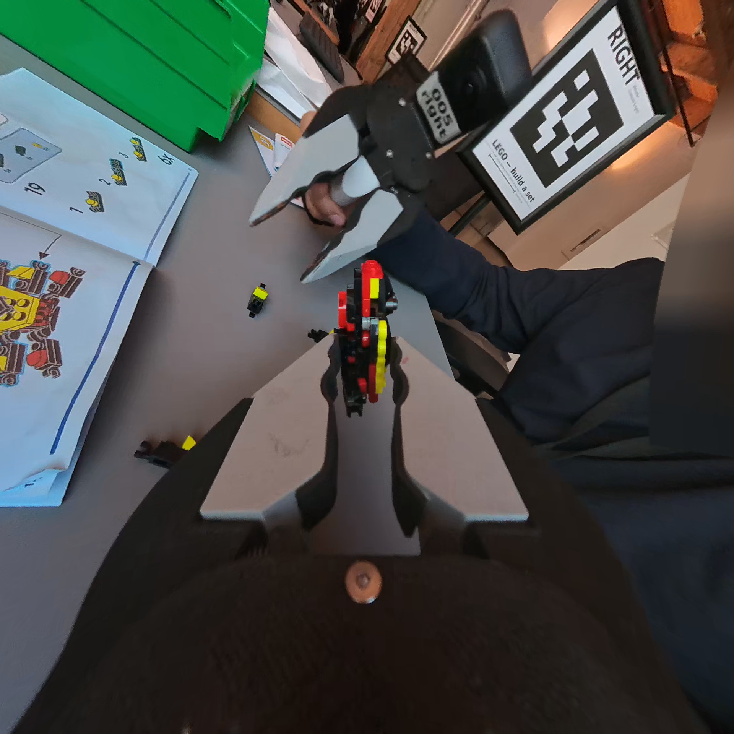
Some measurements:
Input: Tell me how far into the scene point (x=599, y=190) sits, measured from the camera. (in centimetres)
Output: 399.5
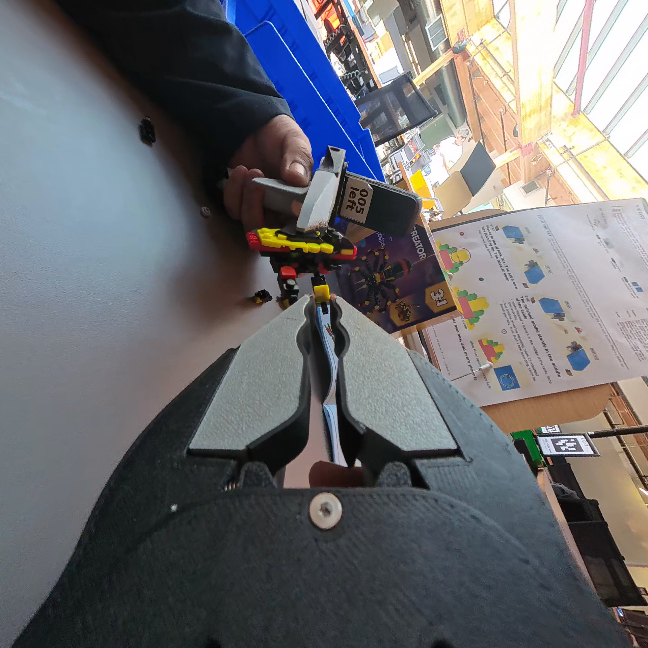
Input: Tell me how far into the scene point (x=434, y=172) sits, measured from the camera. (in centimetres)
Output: 439.0
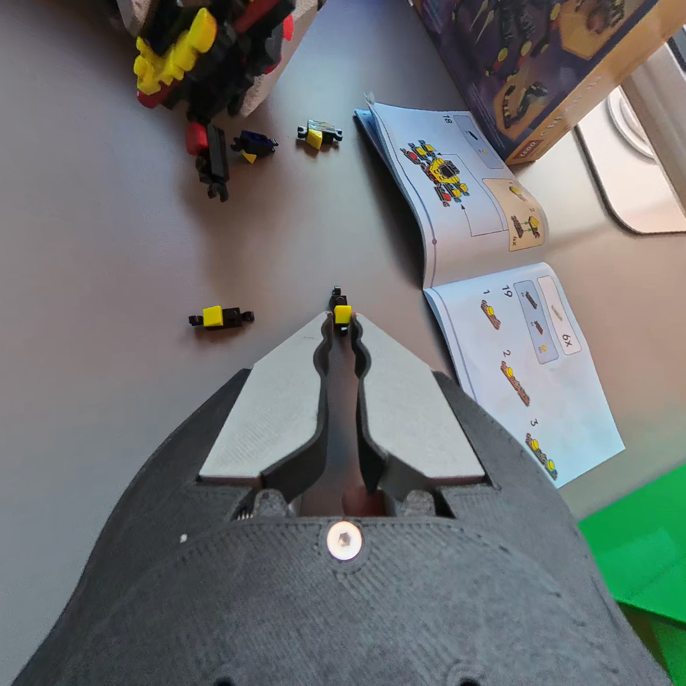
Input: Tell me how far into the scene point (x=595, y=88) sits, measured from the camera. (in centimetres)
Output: 17.0
